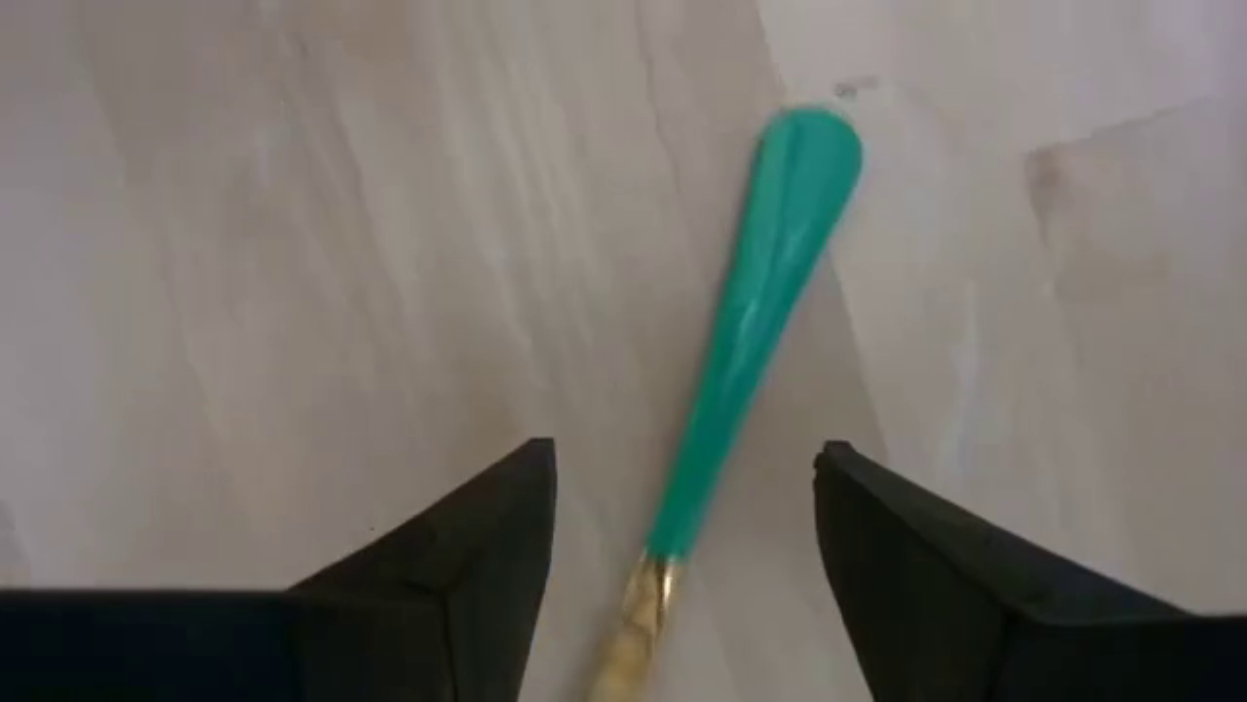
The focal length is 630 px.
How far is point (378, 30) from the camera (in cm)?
13.1
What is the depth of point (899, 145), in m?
0.13
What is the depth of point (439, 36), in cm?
13.2
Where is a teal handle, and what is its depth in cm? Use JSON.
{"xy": [807, 162], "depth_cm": 13.1}
